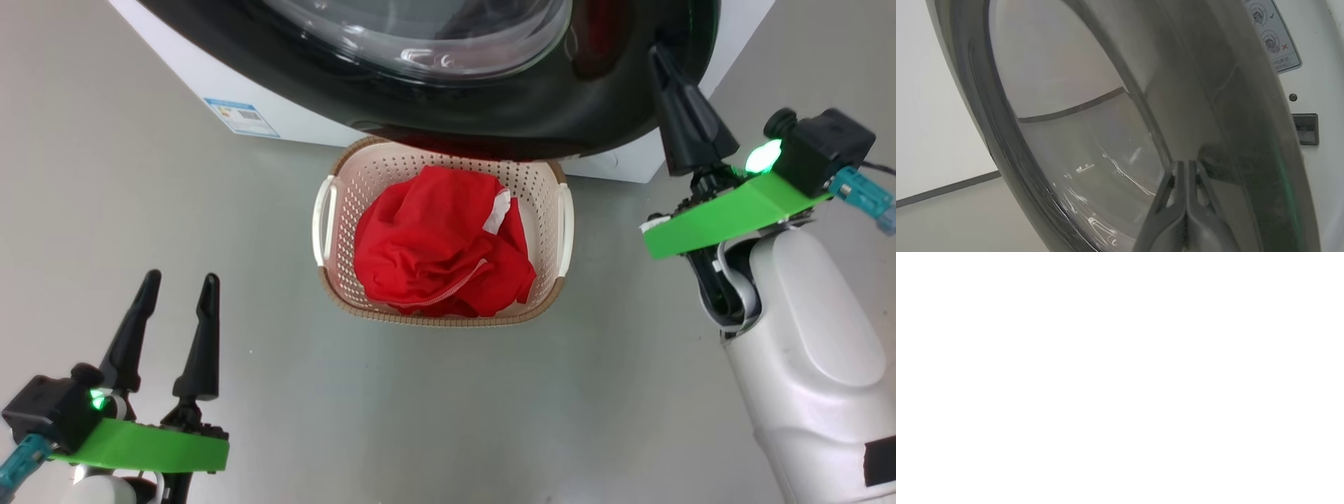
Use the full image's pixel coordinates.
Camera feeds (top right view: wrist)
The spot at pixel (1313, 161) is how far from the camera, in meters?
approx. 0.16 m
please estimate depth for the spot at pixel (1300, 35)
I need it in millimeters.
approx. 137 mm
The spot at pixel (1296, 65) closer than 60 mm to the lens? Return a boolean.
false
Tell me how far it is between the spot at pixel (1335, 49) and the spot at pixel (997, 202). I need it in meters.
approx. 1.37 m
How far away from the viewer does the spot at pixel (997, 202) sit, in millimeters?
approx. 1302 mm
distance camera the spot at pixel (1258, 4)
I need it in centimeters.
approx. 15 cm
